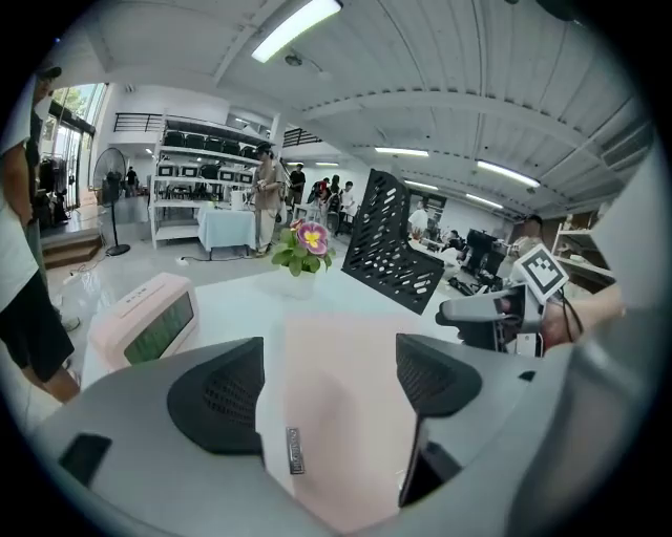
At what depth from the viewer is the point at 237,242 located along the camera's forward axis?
1.91m

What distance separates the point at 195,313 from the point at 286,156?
22.761 ft

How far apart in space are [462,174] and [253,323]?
5.41 metres

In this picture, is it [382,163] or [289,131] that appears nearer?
[382,163]

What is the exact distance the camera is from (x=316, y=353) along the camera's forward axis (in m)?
0.20

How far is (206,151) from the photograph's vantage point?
1643 millimetres

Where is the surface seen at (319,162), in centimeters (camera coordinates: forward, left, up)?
(511.3, 47.5, 361.1)

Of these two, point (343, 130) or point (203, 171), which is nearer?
point (203, 171)

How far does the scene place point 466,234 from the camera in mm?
4510

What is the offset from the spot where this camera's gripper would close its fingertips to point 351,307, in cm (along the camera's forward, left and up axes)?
(21.3, -3.0, -4.2)

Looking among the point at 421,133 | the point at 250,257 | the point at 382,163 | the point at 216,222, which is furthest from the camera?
the point at 382,163

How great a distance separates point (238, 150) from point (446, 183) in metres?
5.56

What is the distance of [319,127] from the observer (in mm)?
3136

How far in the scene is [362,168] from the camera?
14.833ft

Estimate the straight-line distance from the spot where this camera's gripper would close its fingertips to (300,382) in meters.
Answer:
0.11

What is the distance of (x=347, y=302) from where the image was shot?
33.8cm

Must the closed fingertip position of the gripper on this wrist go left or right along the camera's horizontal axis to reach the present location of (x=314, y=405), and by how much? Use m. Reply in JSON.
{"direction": "left", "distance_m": 0.028}

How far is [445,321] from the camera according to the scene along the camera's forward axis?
18.5cm

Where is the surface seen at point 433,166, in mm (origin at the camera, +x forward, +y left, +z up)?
(3644, -2842, 2739)

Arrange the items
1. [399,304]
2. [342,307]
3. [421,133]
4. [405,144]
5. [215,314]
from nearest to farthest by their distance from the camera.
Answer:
1. [215,314]
2. [342,307]
3. [399,304]
4. [421,133]
5. [405,144]

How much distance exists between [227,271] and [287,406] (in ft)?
6.41

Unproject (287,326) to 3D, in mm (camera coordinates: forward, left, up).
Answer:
(235, 73, -102)

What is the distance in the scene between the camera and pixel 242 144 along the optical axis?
225.8cm

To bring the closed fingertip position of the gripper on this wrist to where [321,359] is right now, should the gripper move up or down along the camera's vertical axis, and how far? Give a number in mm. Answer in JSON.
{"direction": "down", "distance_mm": 79}

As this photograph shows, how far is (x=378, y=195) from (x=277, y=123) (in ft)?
11.71

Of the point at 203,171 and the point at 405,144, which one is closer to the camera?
the point at 203,171

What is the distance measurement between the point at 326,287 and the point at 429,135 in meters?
3.79
